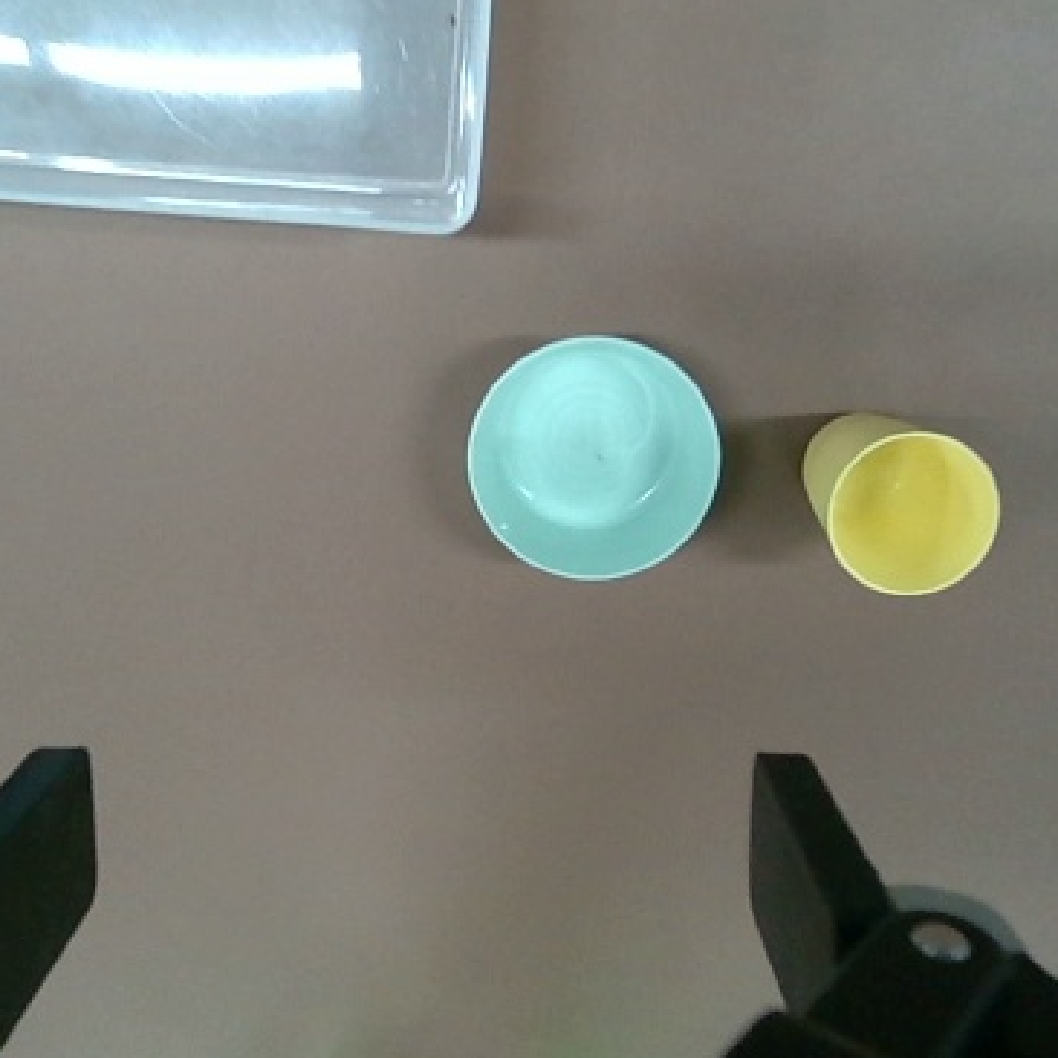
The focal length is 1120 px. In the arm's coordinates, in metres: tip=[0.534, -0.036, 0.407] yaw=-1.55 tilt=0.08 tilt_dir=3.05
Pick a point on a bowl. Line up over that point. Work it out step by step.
Bowl: at (594, 461)
Spot straight below the gripper: (478, 383)
Offset right in the image ≈ 0.057 m
Offset up in the image ≈ -0.039 m
Image right, in the arm's axes = (cos(yaw), sin(yaw)) = (cos(-1.55), sin(-1.55)) = (0.021, -1.000)
Image up, in the arm's axes = (-sin(yaw), cos(yaw)) = (1.000, 0.021)
Move = offset right · image right + offset up · image up = 0.057 · (0.021, -1.000) + (-0.039) · (1.000, 0.021) = (-0.038, -0.058) m
Goal = tip + move = (0.534, -0.036) + (-0.038, -0.058) = (0.496, -0.094) m
Distance to move = √((-0.038)² + (-0.058)²) = 0.069 m
Lined up already (within 0.02 m)? 0.069 ≥ 0.02, so no
